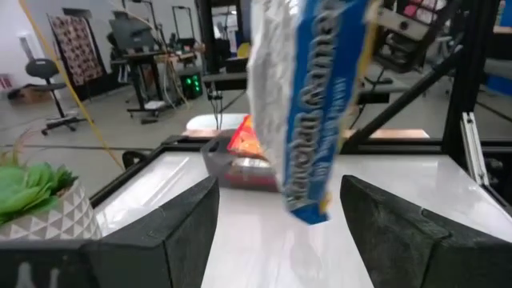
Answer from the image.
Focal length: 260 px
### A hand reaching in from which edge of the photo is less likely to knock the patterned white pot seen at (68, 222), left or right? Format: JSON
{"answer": "right"}

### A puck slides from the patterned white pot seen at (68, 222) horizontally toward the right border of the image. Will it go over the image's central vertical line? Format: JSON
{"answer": "yes"}

